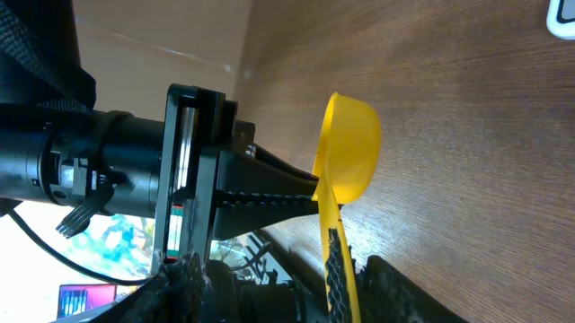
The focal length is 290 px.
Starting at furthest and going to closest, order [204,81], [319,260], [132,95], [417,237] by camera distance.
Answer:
[204,81] > [132,95] > [319,260] > [417,237]

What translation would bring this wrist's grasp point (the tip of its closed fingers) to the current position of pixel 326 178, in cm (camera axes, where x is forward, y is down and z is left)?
(4.3, -2.6, -2.0)

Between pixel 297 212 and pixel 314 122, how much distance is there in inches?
10.73

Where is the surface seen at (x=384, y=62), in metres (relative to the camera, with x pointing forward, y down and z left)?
(0.309, -0.105, -0.106)

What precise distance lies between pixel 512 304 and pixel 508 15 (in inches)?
7.71

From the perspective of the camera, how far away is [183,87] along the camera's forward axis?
136 mm

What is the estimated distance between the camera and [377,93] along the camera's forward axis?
1.022 ft

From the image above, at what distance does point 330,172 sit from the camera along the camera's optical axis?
0.147 metres

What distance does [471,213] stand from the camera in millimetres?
208

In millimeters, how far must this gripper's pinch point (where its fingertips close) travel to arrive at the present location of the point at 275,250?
380

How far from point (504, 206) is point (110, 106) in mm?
802

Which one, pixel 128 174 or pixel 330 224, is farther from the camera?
pixel 128 174

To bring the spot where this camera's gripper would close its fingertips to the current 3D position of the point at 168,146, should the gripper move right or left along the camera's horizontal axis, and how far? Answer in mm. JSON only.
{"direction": "left", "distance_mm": 55}

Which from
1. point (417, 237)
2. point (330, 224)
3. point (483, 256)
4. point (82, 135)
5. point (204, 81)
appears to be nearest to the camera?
point (330, 224)

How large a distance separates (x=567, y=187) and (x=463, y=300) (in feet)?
0.323

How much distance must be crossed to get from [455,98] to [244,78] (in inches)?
23.51

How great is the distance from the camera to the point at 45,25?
0.413 feet

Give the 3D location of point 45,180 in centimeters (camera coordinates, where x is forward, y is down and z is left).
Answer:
(14.3, 1.0, 11.9)

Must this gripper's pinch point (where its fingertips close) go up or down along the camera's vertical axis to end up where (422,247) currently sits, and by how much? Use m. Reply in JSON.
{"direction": "down", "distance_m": 0.036}

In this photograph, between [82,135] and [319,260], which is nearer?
[82,135]

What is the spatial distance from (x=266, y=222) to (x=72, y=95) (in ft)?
0.394

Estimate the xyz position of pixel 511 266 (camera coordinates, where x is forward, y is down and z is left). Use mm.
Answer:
(182, 67, -143)

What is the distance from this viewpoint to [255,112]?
643 mm

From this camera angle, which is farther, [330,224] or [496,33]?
[496,33]

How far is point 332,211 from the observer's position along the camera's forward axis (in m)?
0.115

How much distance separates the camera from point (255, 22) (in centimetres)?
74.8

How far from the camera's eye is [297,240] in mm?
407
